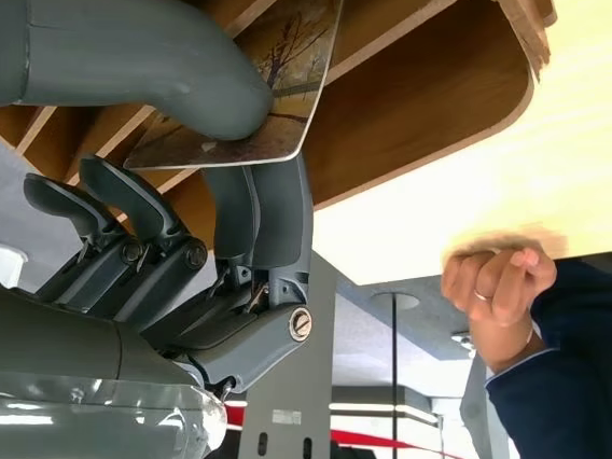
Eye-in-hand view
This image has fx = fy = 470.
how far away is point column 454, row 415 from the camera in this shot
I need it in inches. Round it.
about 115 inches
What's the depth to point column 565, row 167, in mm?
about 318 millimeters
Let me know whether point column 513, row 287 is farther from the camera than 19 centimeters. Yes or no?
yes
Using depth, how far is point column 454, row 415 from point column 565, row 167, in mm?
about 2946 millimeters
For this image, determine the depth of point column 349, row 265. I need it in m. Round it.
about 0.47 meters
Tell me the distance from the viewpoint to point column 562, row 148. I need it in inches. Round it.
about 12 inches
